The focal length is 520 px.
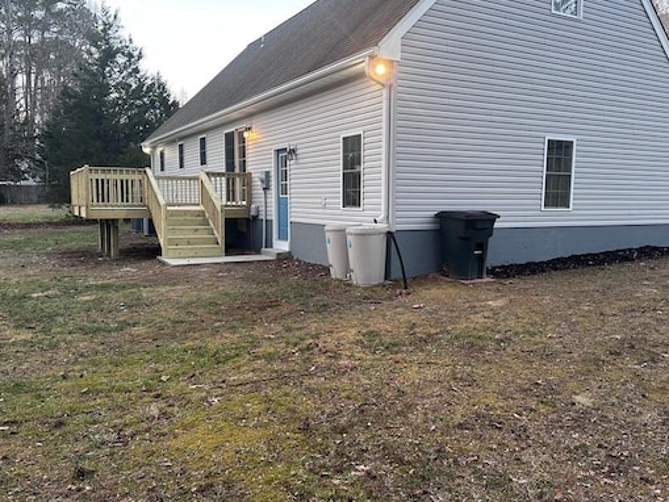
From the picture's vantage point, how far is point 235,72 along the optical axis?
1811cm

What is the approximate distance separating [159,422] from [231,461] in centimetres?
78

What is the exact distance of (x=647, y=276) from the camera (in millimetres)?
8109

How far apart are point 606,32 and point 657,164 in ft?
10.3

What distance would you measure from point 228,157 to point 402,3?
730cm

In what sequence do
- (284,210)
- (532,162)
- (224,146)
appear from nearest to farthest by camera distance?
1. (532,162)
2. (284,210)
3. (224,146)

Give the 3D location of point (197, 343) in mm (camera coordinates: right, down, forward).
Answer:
(-1330, 906, 5201)

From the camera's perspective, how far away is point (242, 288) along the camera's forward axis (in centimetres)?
806

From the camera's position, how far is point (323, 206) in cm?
987

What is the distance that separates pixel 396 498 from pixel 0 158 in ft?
74.7

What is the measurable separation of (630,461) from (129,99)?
3014cm

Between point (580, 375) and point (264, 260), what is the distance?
26.0 feet

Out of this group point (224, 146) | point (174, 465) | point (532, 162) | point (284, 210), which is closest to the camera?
point (174, 465)

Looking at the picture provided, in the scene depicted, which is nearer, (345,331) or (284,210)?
(345,331)

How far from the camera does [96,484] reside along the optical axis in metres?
2.71

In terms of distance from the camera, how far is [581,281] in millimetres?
7934

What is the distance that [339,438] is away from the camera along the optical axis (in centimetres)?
311

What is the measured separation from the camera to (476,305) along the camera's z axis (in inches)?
258

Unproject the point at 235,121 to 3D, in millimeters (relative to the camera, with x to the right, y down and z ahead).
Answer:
(-2549, -3373, 13770)

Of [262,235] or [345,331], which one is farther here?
[262,235]

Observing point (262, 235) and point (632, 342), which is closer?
point (632, 342)

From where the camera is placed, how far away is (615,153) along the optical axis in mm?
10467

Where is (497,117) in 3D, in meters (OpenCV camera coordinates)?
(2.88, -2.35, 9.06)
